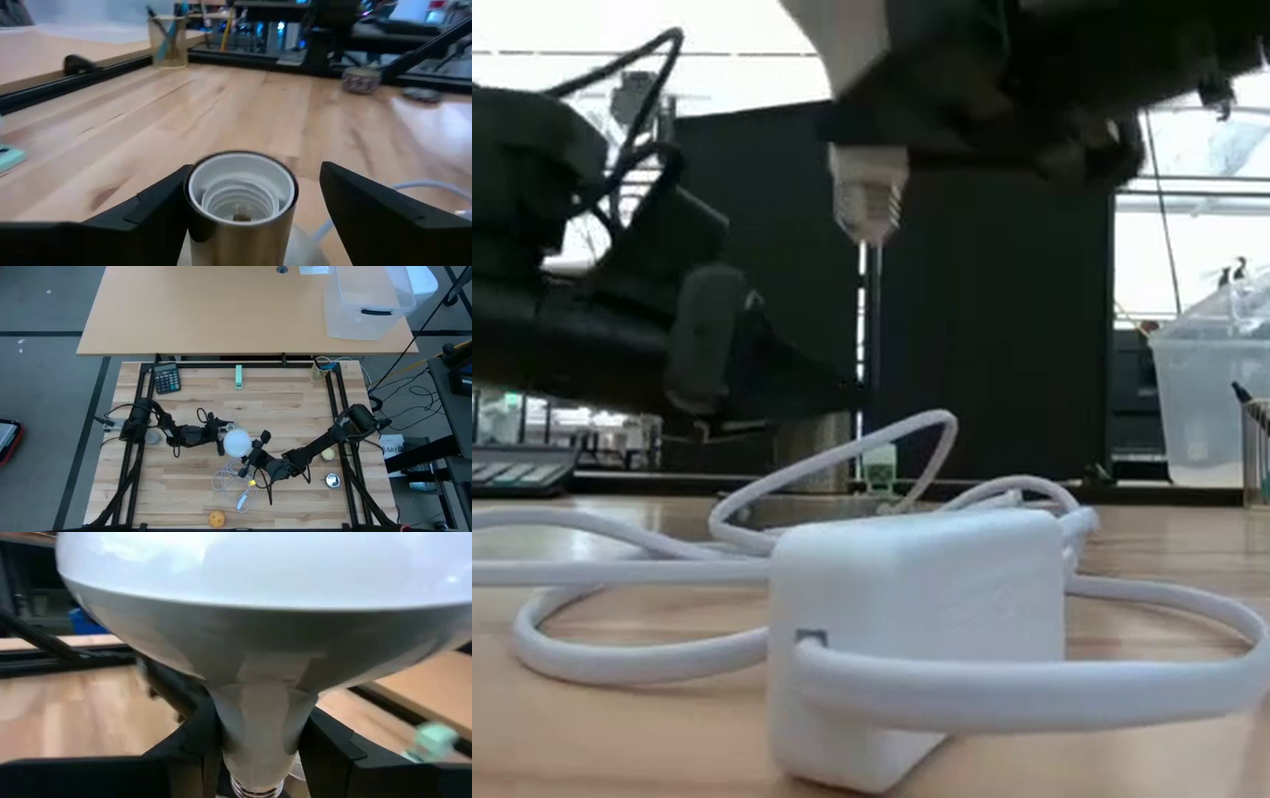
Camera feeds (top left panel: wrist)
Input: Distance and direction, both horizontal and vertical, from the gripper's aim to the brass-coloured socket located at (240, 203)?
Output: Left by 0.4 inches and down by 0.2 inches
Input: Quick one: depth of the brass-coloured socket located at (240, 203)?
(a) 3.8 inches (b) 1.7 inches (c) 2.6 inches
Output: a
